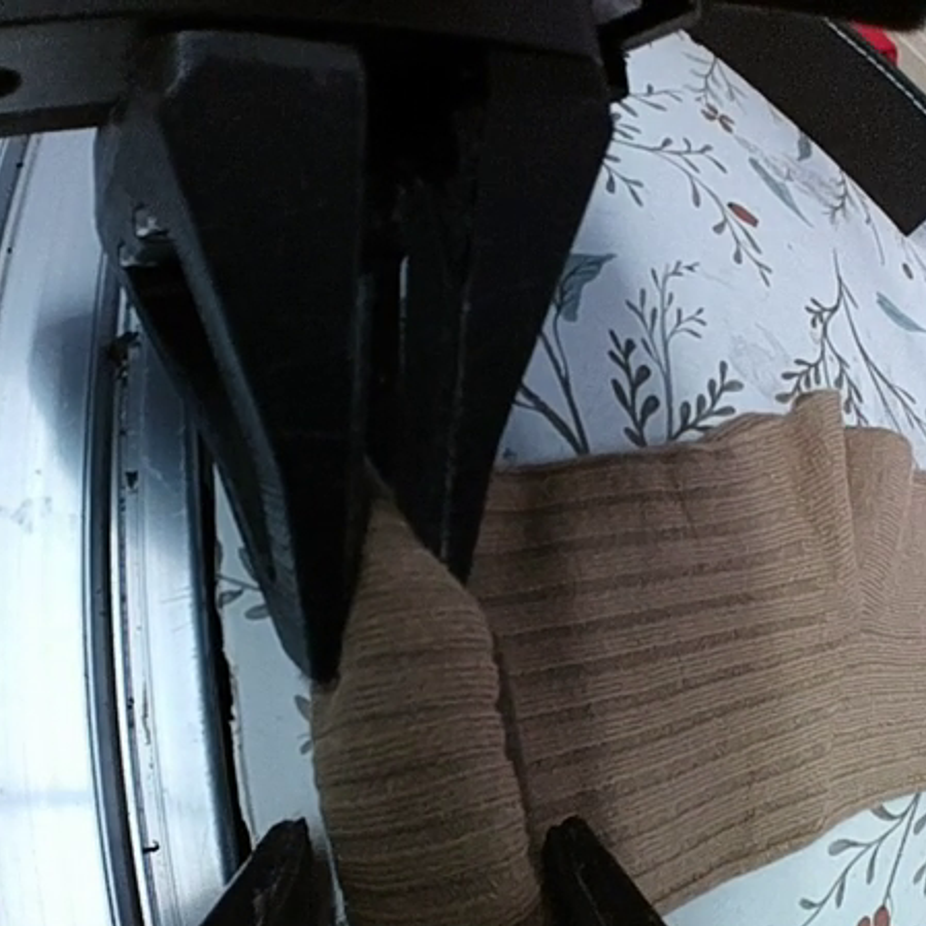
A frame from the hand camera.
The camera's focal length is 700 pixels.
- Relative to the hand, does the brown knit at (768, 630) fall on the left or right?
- right
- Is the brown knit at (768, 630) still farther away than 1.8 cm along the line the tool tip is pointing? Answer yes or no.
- yes
